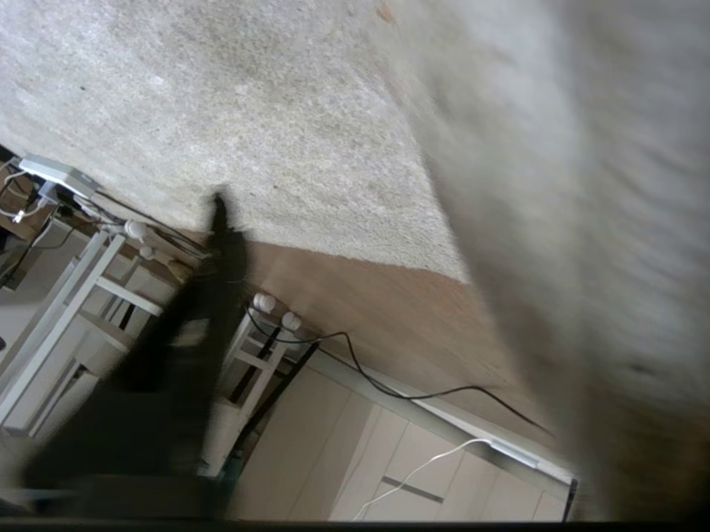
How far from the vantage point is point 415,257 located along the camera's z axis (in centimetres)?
33.5

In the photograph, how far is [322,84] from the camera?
0.588 feet

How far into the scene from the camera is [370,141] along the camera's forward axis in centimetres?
20.2

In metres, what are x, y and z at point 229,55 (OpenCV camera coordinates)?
(-0.049, -0.083, 0.191)

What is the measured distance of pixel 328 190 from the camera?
0.920ft

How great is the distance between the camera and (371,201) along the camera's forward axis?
0.265 m

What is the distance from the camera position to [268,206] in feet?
1.225

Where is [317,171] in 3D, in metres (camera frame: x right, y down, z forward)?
(-0.020, -0.050, 0.260)

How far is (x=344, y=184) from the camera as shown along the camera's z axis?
0.852 feet

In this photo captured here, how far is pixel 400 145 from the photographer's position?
7.59 inches

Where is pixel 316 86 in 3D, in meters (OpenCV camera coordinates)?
(-0.014, -0.067, 0.182)

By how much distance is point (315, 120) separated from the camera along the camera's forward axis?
208mm
